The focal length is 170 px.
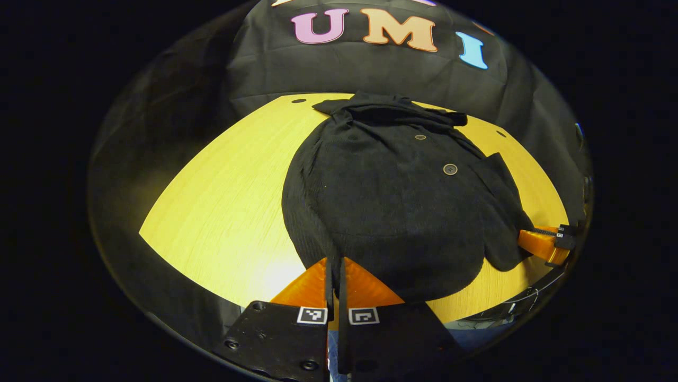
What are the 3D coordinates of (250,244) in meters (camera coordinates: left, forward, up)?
(0.093, 0.154, -0.062)

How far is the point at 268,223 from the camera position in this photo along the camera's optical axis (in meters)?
0.173

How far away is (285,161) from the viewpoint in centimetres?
24.5

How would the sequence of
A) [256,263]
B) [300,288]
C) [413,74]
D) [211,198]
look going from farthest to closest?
[413,74] → [211,198] → [256,263] → [300,288]

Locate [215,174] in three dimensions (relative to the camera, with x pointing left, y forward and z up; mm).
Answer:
(210, 229, 36)

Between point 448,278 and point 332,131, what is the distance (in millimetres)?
296

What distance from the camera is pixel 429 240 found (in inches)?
5.63

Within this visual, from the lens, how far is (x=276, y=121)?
0.358 meters

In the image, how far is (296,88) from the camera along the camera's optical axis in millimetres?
684

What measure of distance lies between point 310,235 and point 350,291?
0.079 m

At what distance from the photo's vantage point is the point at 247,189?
0.206m

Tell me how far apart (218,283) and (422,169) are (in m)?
0.299

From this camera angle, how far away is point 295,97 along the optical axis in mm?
535

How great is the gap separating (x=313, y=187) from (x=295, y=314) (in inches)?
6.23

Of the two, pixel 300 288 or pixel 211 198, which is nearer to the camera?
pixel 300 288

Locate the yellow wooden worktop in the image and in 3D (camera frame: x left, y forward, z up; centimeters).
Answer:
(222, 212), at (14.9, 17.8, -2.9)

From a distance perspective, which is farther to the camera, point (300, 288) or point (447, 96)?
point (447, 96)

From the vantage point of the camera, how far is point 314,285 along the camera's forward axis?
0.098 m
